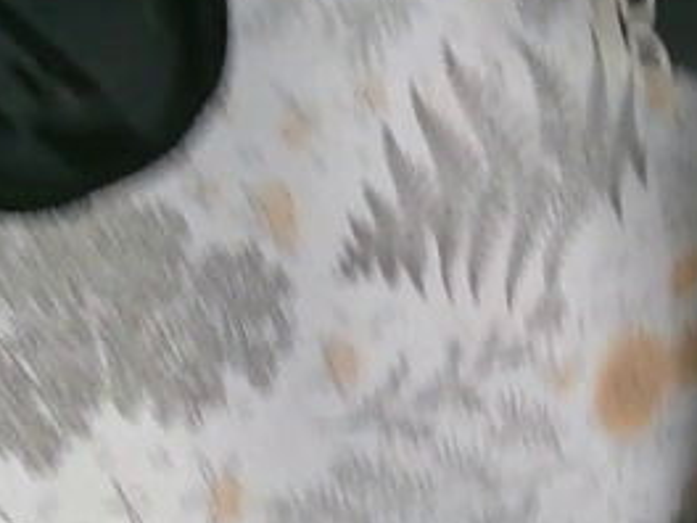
**Question:** distance camera the spot at 413,421
A. 63.4cm
B. 41.8cm
**Answer:** B. 41.8cm

**Question:** Distance of the spot at 516,46 from the lens?
A. 128.4cm
B. 73.6cm
C. 42.2cm
D. 24.2cm
**Answer:** C. 42.2cm

**Question:** Measure the spot at 172,196 to the spot at 85,1, straight line.
A. 4.7cm
B. 13.1cm
C. 7.8cm
**Answer:** C. 7.8cm

**Question:** Range to the spot at 289,207?
A. 20.6cm
B. 68.5cm
C. 37.5cm
D. 125.1cm
**Answer:** C. 37.5cm

**Question:** Which of the two, the spot at 360,355 or the spot at 85,1, is further from the camera?
A. the spot at 360,355
B. the spot at 85,1
**Answer:** A. the spot at 360,355

**Question:** Find the distance between the spot at 289,207 and the spot at 360,355.
A. 1.5cm
B. 3.0cm
C. 6.1cm
D. 12.1cm
**Answer:** C. 6.1cm

**Question:** For this image, determine the depth of the spot at 11,357.
A. 232.0cm
B. 120.9cm
C. 63.0cm
D. 32.8cm
**Answer:** D. 32.8cm

